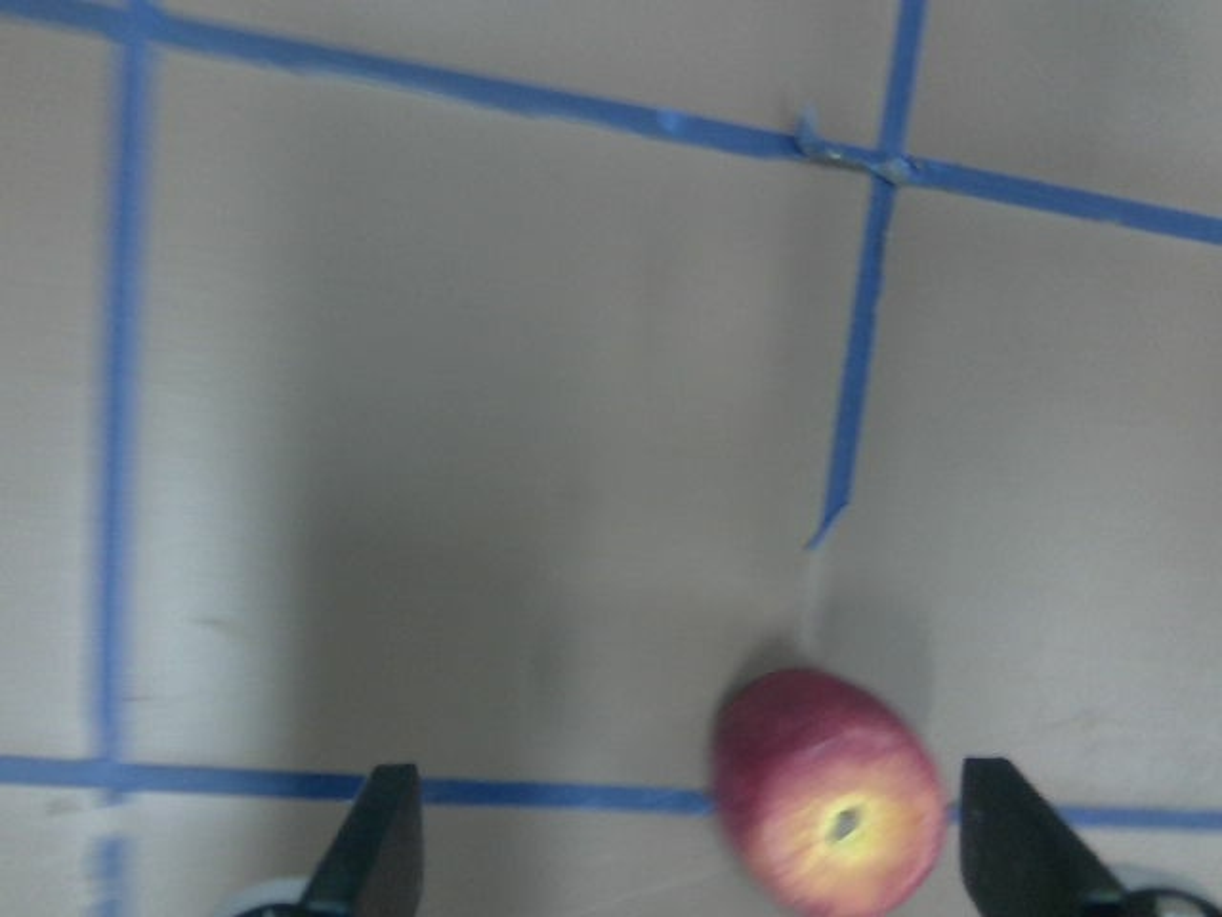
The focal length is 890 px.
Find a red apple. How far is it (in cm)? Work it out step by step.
Pixel: (829, 801)
Edge pixels: (737, 852), (913, 734)
Span in pixels = sqrt((913 - 737)^2 + (852 - 734)^2) = 212 px
Real span: about 6.8 cm
Depth = focal length * real span / span in pixels = 890 * 6.8 / 212 = 28.5 cm
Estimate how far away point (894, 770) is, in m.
0.273
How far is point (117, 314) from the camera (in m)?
0.280
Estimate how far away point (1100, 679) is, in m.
0.350
